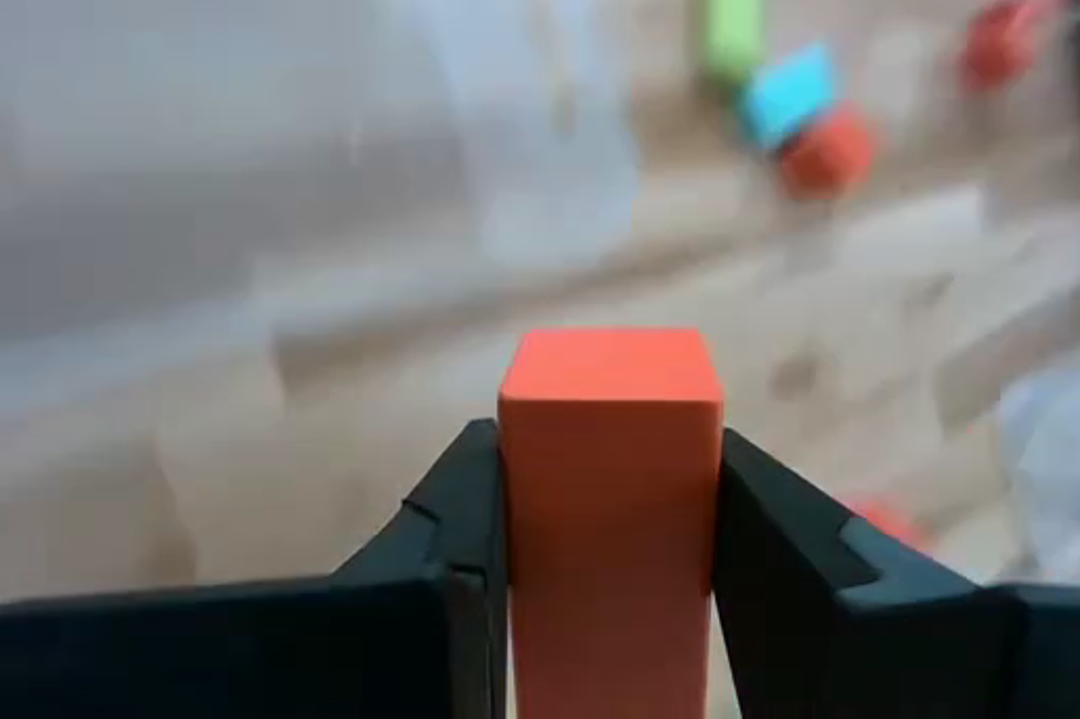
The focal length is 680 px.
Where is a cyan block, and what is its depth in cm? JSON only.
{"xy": [789, 93], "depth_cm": 33.1}
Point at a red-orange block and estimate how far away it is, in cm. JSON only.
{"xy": [613, 393], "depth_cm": 8.6}
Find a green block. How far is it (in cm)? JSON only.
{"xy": [735, 7], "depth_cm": 32.0}
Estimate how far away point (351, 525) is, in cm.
23.0
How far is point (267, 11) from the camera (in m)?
0.235
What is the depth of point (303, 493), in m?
0.224
